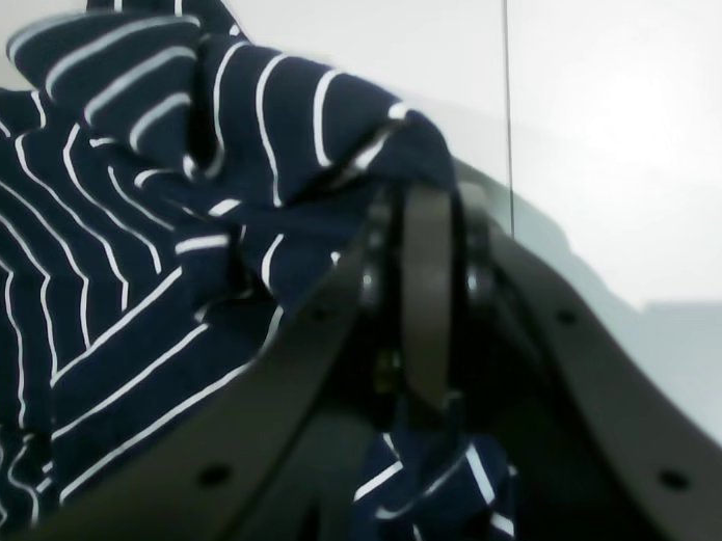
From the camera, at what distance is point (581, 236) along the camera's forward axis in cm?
19.1

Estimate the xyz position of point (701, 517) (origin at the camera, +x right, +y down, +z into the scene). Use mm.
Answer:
(32, 23, 49)

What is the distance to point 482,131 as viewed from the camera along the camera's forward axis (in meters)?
0.20

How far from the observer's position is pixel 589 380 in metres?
0.07

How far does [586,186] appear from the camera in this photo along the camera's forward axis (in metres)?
0.19

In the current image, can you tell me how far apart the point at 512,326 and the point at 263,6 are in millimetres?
206

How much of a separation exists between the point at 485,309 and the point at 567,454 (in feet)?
0.09

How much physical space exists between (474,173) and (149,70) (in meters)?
0.13

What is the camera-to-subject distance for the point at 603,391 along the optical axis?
6.5cm

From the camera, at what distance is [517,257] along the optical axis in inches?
3.68

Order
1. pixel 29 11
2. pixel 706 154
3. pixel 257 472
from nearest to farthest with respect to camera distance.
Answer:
pixel 257 472, pixel 706 154, pixel 29 11

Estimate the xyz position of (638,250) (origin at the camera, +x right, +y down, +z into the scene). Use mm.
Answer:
(94, -7, 182)

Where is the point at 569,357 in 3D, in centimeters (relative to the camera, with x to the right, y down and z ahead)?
(2.7, 1.1, 7.1)

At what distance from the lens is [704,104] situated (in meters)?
0.17

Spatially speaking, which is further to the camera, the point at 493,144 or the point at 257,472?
the point at 493,144

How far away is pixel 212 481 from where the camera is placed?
0.06 meters

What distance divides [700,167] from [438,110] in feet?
0.31

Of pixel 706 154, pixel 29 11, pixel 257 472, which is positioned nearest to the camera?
pixel 257 472

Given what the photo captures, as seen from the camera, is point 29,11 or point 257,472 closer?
point 257,472

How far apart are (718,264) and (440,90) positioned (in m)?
0.11

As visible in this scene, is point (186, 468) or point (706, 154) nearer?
point (186, 468)

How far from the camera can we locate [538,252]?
198mm

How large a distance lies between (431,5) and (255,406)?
0.599ft
